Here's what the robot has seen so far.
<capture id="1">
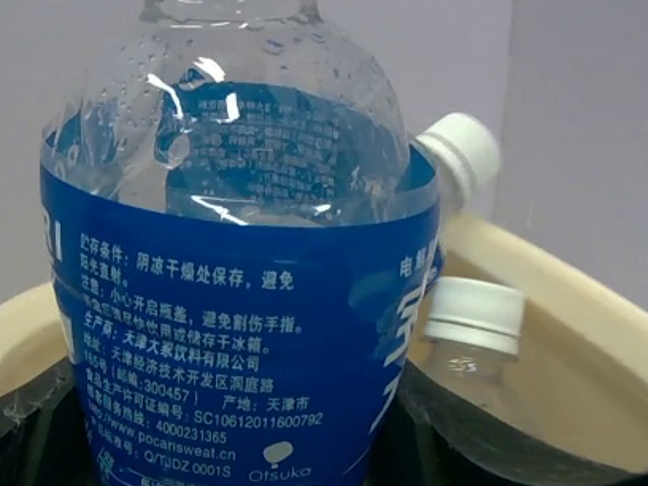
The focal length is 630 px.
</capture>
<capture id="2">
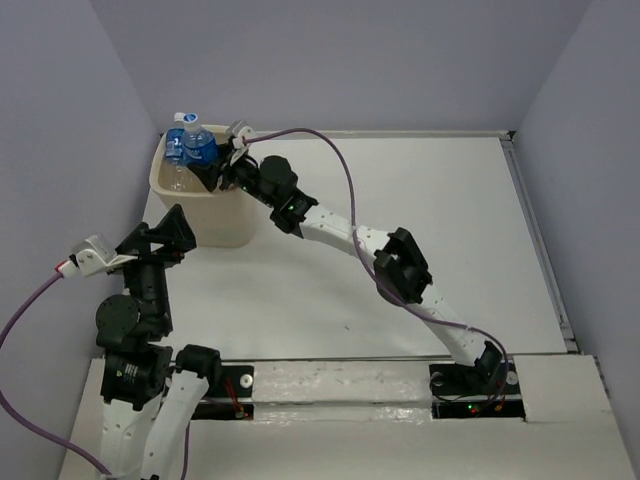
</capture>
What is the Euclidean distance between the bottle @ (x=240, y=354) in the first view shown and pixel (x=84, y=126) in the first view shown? Roughly 3.8 cm.
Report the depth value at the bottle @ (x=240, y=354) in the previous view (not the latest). Roughly 8.2 cm.
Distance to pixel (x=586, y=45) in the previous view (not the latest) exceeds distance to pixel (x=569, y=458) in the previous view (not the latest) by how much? Roughly 40.0 cm.
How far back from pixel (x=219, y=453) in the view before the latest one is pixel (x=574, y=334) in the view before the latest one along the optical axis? Roughly 10.7 cm.
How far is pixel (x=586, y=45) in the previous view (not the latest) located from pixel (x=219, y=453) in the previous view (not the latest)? Roughly 47.1 cm.
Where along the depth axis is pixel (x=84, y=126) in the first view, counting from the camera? Roughly 8.5 cm.
